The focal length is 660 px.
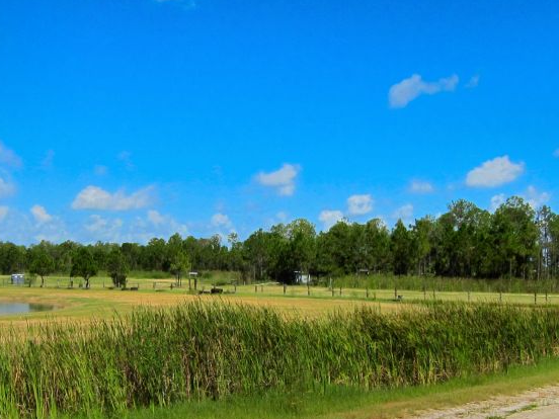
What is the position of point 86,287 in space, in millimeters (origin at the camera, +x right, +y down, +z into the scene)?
(-23394, 9658, 79129)

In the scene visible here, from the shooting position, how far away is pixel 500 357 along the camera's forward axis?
56.1 feet

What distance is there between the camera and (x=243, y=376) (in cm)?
1260

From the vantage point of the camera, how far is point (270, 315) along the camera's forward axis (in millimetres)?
14346

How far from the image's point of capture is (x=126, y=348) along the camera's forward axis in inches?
470

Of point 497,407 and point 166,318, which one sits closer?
point 497,407

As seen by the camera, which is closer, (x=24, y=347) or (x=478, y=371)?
(x=24, y=347)

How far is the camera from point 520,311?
1967cm

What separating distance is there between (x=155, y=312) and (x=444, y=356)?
22.8 feet

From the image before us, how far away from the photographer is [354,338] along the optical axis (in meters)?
14.6

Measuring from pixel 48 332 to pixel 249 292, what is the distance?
2334 inches

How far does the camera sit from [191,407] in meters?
10.9

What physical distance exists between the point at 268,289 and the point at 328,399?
65885 millimetres

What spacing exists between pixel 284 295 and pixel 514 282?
2474cm

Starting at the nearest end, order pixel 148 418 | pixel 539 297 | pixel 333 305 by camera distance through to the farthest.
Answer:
pixel 148 418 < pixel 333 305 < pixel 539 297

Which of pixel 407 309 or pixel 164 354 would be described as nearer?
pixel 164 354

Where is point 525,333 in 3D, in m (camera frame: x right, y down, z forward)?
(6.92, 3.52, 18.18)

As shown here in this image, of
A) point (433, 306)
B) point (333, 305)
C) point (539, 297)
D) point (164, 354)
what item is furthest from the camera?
point (539, 297)

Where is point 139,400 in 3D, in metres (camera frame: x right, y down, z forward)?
(-2.57, 3.51, 11.74)

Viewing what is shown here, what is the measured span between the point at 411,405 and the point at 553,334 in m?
10.4

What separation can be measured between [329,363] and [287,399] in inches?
107

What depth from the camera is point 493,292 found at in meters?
64.7

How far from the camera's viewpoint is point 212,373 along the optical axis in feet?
40.8
